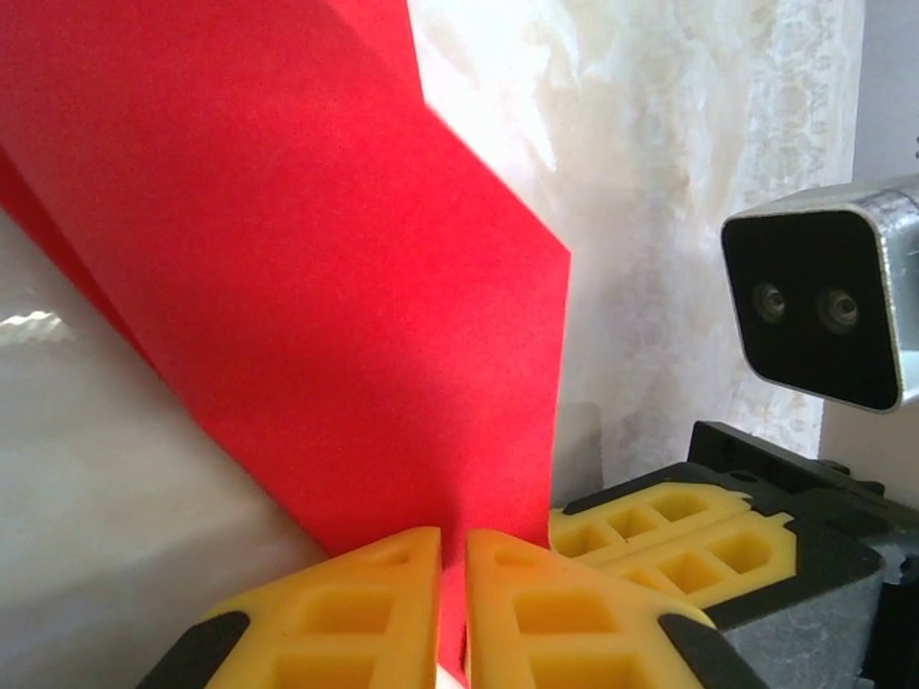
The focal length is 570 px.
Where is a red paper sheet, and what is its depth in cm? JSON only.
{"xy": [240, 178], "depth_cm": 6.5}
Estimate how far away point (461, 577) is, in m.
0.10
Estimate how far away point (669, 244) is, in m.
0.18
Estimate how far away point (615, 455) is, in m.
0.16
